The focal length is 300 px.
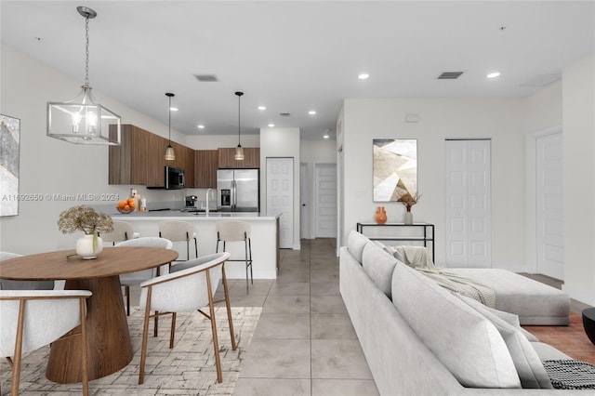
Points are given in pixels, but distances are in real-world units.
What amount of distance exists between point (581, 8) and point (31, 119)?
5.51m

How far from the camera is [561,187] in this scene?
433 centimetres

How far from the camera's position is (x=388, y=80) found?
4.09 meters

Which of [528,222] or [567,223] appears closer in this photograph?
[567,223]

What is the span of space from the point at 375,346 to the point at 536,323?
1989mm

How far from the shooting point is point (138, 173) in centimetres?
493

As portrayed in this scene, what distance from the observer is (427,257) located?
3117mm

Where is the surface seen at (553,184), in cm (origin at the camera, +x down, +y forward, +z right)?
(-20, 446, 385)

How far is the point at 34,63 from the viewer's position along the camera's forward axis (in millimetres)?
3395

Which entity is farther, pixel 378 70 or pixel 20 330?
pixel 378 70

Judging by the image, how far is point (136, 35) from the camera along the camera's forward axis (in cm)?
288

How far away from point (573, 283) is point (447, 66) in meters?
3.05

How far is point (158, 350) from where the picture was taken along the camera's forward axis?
7.71 ft

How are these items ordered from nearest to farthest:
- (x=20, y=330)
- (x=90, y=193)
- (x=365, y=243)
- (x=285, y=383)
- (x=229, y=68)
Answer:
(x=20, y=330)
(x=285, y=383)
(x=365, y=243)
(x=229, y=68)
(x=90, y=193)

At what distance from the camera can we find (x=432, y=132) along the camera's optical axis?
4965 mm

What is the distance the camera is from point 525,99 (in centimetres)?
488

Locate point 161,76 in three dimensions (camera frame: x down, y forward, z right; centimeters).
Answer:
(-159, 389, -179)

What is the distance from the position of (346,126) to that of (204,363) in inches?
156

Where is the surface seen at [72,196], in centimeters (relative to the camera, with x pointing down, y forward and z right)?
(-2, 396, -301)

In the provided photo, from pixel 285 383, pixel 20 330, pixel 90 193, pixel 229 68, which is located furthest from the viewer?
pixel 90 193

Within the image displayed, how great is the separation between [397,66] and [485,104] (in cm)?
230

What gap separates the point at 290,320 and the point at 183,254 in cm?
236

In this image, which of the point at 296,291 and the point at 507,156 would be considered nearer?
the point at 296,291
